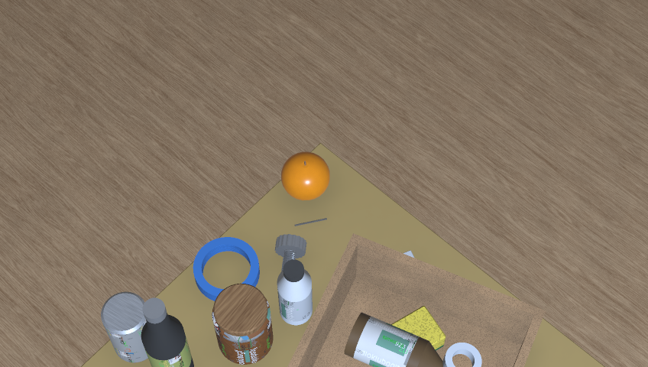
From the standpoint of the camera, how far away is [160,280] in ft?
8.266

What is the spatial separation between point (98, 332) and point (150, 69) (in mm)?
687

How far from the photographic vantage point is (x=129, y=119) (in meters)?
2.722

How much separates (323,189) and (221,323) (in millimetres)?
312

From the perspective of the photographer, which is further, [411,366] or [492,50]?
[492,50]

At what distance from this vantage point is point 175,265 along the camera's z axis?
99.86 inches

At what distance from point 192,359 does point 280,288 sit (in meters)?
0.175

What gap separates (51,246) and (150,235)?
0.729 feet

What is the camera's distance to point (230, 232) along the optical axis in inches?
71.92

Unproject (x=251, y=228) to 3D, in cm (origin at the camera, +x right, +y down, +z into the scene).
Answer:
(-11.7, 7.3, 183.0)

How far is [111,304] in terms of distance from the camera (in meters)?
1.635

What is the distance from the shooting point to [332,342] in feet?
5.685

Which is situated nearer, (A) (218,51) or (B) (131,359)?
(B) (131,359)

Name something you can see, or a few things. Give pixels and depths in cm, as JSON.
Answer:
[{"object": "bottle", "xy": [295, 293], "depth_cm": 165.3}, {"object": "can", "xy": [125, 325], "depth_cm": 162.0}]

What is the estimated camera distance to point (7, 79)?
2779 millimetres

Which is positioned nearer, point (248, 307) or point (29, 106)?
point (248, 307)

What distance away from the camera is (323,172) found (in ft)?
5.939

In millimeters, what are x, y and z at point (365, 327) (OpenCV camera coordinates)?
(60, 206, 1633)
